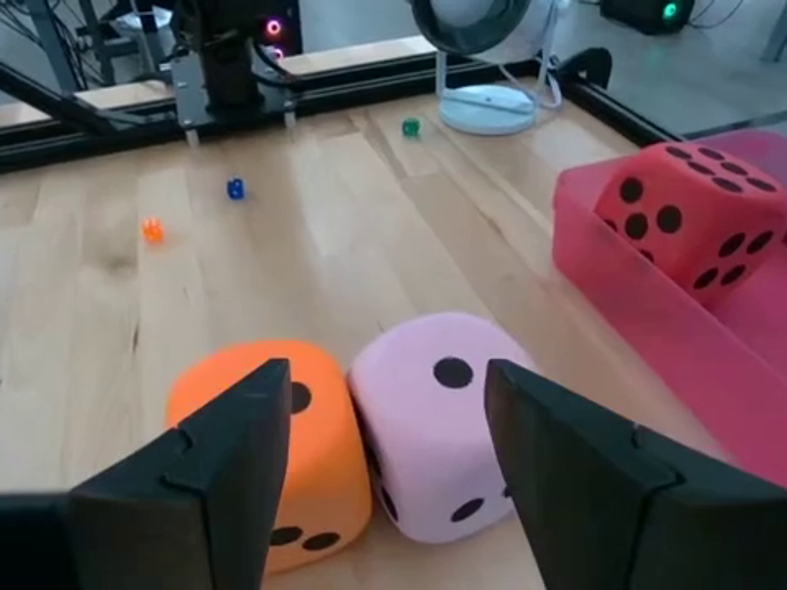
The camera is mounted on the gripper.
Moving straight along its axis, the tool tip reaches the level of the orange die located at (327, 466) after 8 centimeters.
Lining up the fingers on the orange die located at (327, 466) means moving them 2 centimeters to the left and 8 centimeters down.
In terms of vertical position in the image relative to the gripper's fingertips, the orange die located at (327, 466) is further down.
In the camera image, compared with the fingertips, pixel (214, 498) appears lower.
